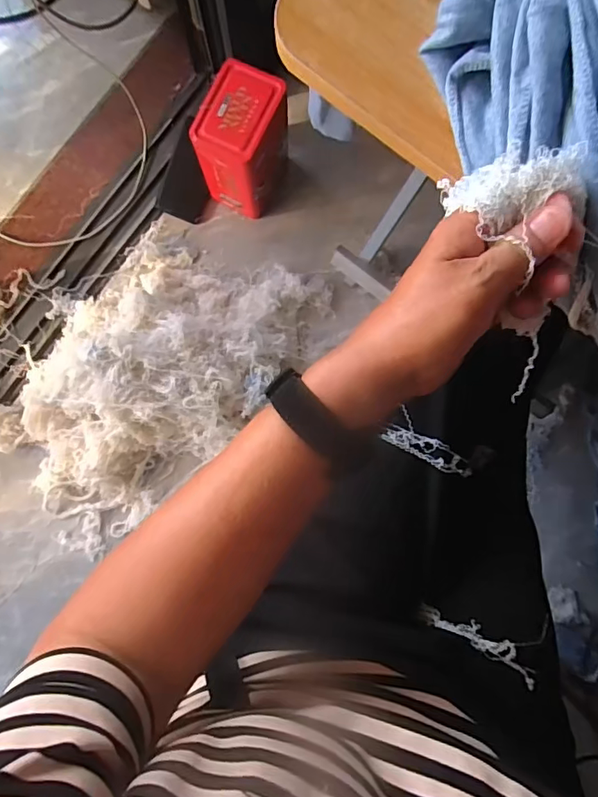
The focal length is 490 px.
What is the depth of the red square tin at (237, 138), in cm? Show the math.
Edge pixels: (237, 60), (237, 213)
True span ~ 22.7 cm
Span in the image = 213 - 60 = 153 px
Distance from the camera = focal length * true span / span in the image = 490 * 22.7 / 153 = 72.7 cm
